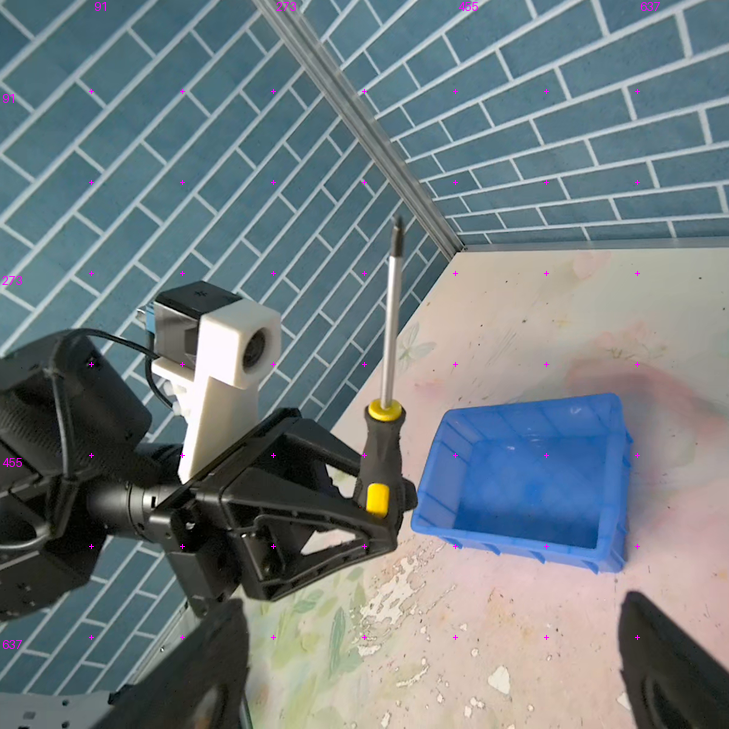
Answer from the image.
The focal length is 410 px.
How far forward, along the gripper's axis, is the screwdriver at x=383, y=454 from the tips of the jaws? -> 10.4 cm
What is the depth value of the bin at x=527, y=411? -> 42.3 cm
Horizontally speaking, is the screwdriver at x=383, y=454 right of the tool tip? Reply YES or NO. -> NO
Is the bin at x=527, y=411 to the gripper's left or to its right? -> right
